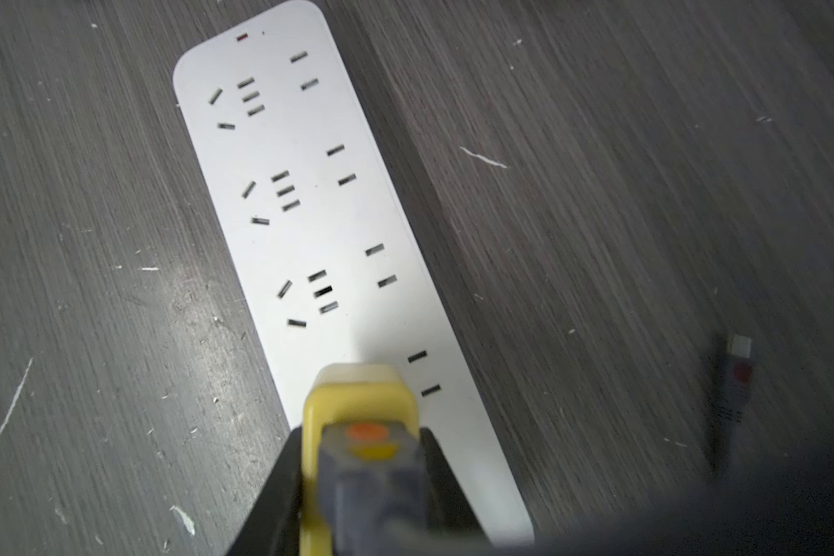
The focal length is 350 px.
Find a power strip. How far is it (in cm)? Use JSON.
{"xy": [343, 300], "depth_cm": 13.8}
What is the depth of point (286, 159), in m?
0.146
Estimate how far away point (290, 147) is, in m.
0.146
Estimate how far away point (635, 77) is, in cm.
16.3
